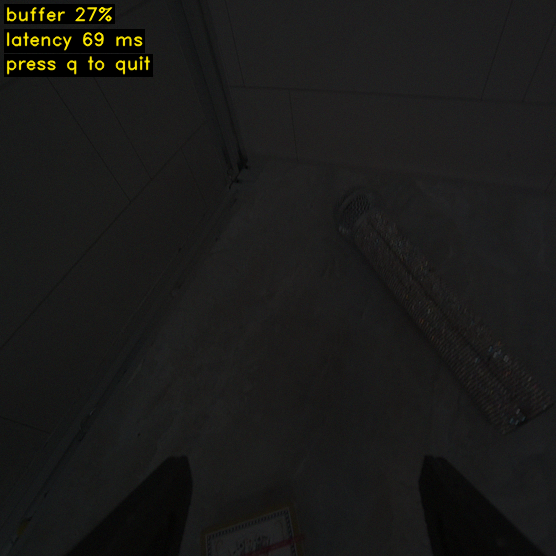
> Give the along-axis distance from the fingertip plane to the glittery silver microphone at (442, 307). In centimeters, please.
Still 13 cm.
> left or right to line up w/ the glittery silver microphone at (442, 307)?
It's right for the glittery silver microphone at (442, 307).
